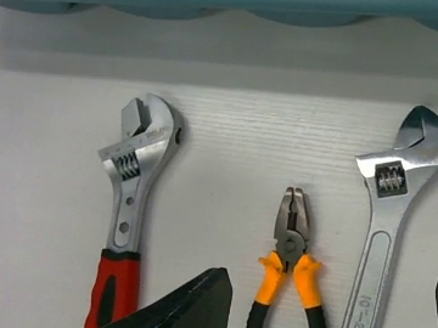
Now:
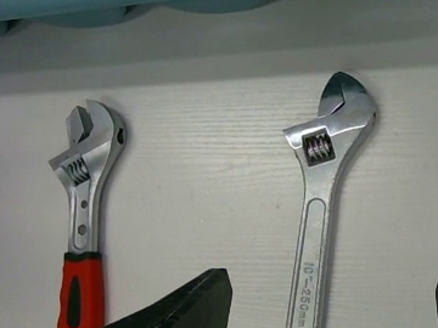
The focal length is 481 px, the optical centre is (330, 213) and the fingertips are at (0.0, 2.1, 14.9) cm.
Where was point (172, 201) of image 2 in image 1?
[224, 210]
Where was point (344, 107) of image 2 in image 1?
[424, 142]
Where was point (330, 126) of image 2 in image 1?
[406, 160]
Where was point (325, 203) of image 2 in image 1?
[390, 238]
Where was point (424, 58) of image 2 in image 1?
out of view
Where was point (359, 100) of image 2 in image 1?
out of view
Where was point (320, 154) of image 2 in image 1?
[391, 187]
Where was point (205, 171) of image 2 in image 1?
[263, 185]
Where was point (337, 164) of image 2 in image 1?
[409, 199]
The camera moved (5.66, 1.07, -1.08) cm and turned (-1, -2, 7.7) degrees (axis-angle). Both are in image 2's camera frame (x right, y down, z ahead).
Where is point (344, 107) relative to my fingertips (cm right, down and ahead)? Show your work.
Same point in image 1: (424, 142)
Lens distortion: small
With the camera's turn undone = (424, 142) rotated by (1, 2, -7.7) degrees = (431, 120)
Parallax in x = 431 - 344 = 87 px
Pixels from centre = 431 - 330 = 101 px
Depth = (focal length × move right - pixels from centre × move ahead) / parallax = (481 × 5.66 - 101 × (-1.08)) / 87 = (2722.46 - (-109.08)) / 87 = 2831.54 / 87 = 32.5 cm
Right of the camera = (x - centre x) × depth / focal length = (344 - 330) × 32.5 / 481 = 0.9 cm
Down from the camera = (y - centre y) × depth / focal length = (107 - 213) × 32.5 / 481 = -7.2 cm
Offset = (right, down, depth) - fingertips = (0.9, -7.2, 32.5) - (0.0, 2.1, 14.9) = (0.9, -9.3, 17.6) cm
Between the fingers? no
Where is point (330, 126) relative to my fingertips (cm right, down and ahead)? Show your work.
Same point in image 1: (406, 160)
Lens distortion: small
With the camera's turn undone = (406, 160) rotated by (1, 2, -7.7) degrees = (415, 140)
Parallax in x = 415 - 330 = 85 px
Pixels from centre = 415 - 330 = 85 px
Depth = (focal length × move right - pixels from centre × move ahead) / parallax = (481 × 5.66 - 85 × (-1.08)) / 85 = (2722.46 - (-91.8)) / 85 = 2814.26 / 85 = 33.1 cm
Right of the camera = (x - centre x) × depth / focal length = (330 - 330) × 33.1 / 481 = 0.0 cm
Down from the camera = (y - centre y) × depth / focal length = (126 - 213) × 33.1 / 481 = -6.0 cm
Offset = (right, down, depth) - fingertips = (0.0, -6.0, 33.1) - (0.0, 2.1, 14.9) = (0.0, -8.1, 18.2) cm
Between the fingers? no
